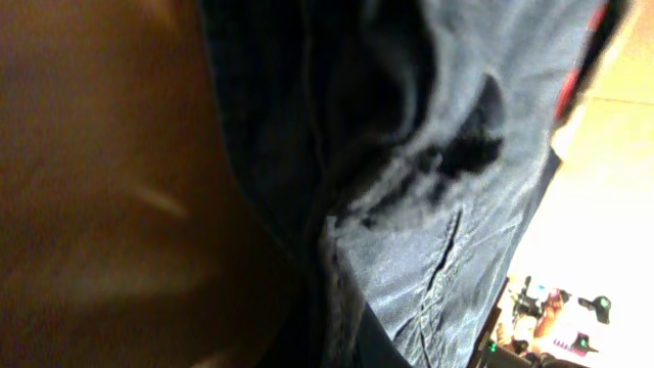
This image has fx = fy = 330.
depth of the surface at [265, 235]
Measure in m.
about 0.074 meters
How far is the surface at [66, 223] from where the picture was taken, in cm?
about 4.4 centimeters
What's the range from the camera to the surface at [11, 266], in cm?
about 4.1 centimeters
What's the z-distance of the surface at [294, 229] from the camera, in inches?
about 3.1 inches
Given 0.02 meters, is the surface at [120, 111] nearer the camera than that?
no
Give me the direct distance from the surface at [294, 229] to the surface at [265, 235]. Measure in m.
about 0.008 meters
